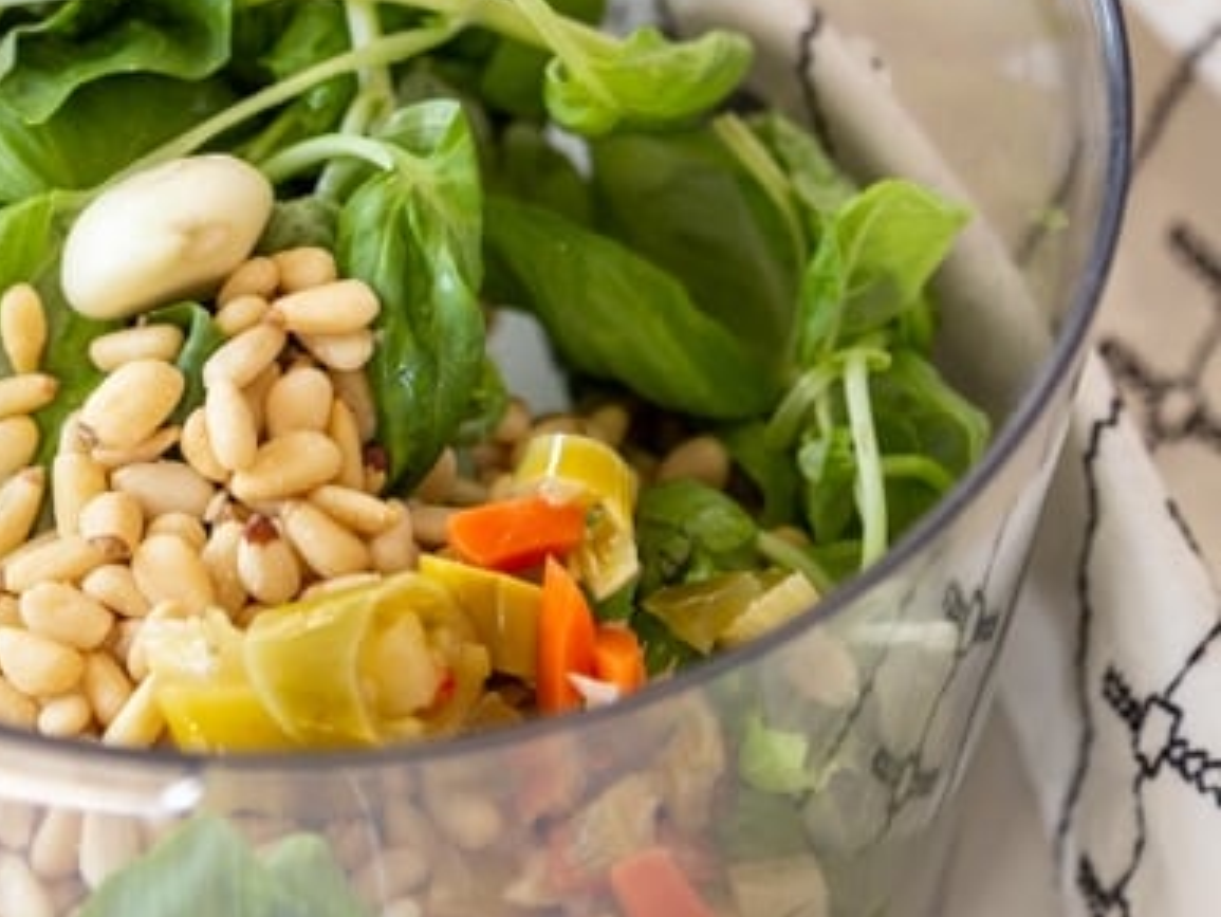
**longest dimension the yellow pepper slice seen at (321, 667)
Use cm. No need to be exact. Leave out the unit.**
3

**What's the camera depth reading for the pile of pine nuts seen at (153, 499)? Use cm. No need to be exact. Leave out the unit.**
57

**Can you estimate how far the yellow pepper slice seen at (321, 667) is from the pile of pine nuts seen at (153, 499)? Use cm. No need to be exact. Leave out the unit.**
4

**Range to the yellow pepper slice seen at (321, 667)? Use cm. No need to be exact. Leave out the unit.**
53

